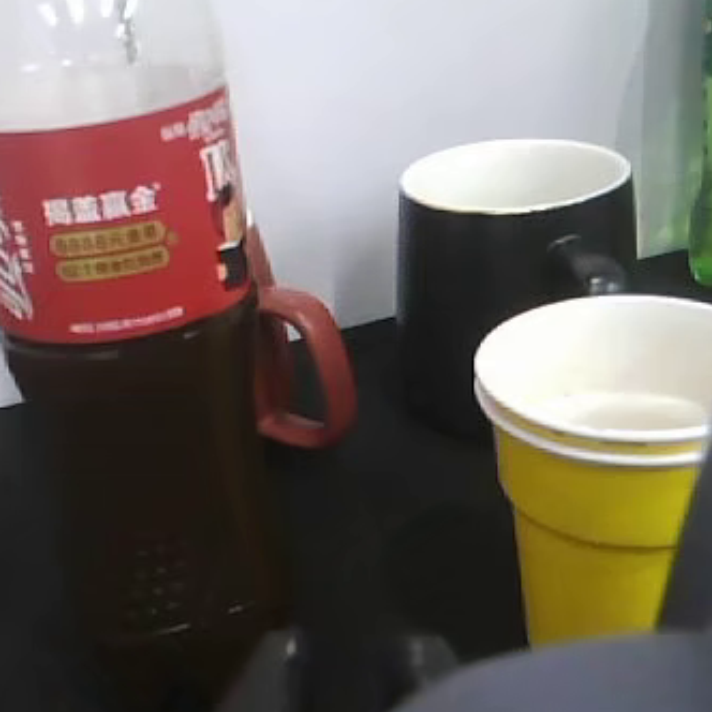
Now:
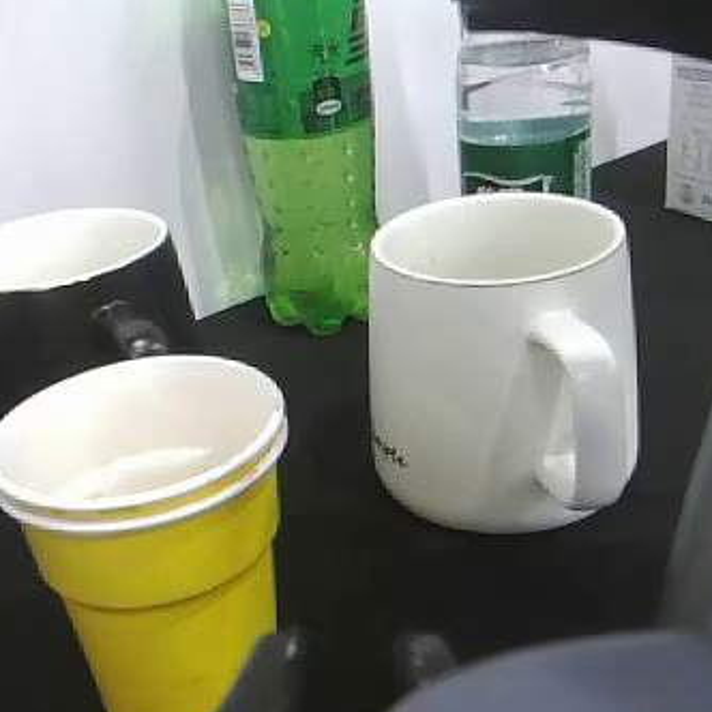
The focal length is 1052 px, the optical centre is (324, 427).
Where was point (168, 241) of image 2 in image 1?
[629, 181]
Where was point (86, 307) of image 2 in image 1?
[543, 238]
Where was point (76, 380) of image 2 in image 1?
[562, 305]
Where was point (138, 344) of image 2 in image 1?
[594, 281]
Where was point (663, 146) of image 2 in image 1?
out of view
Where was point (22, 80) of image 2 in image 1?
[491, 2]
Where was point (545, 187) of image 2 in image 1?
out of view
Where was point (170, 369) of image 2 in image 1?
[652, 310]
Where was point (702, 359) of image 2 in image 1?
out of view
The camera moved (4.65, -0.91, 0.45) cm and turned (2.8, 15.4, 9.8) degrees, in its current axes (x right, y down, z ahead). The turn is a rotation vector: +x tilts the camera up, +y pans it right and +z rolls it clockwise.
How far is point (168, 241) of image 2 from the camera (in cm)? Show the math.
In image 1: (629, 181)
Lens distortion: small
Without the rotation = (629, 181) rotated by (-2.8, -15.4, -9.8) degrees = (298, 220)
Shift in x = 298 - 168 = 130 px
Pixels from centre = 298 - 324 = -26 px
Depth = (focal length · move right - pixels from centre · move ahead) / shift = (1052 · 4.65 - (-26) · 0.45) / 130 = (4891.8 - (-11.7)) / 130 = 4903.5 / 130 = 37.7 cm
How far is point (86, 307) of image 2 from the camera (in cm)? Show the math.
In image 1: (543, 238)
Lens distortion: small
Without the rotation = (543, 238) rotated by (-2.8, -15.4, -9.8) degrees = (228, 283)
Shift in x = 228 - 86 = 142 px
Pixels from centre = 228 - 324 = -96 px
Depth = (focal length · move right - pixels from centre · move ahead) / shift = (1052 · 4.65 - (-96) · 0.45) / 142 = (4891.8 - (-43.2)) / 142 = 4935 / 142 = 34.8 cm
